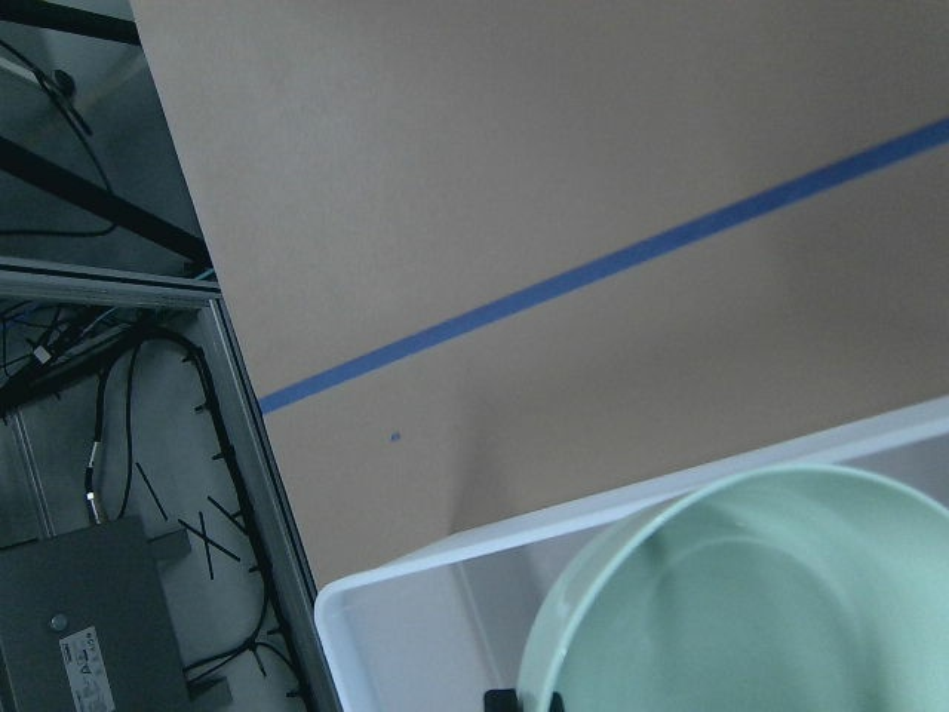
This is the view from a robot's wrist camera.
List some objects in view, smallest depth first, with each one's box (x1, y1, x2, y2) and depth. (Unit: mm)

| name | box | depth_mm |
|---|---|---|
| white plastic bin | [314, 398, 949, 712] | 365 |
| gray metal box | [0, 518, 190, 712] | 1087 |

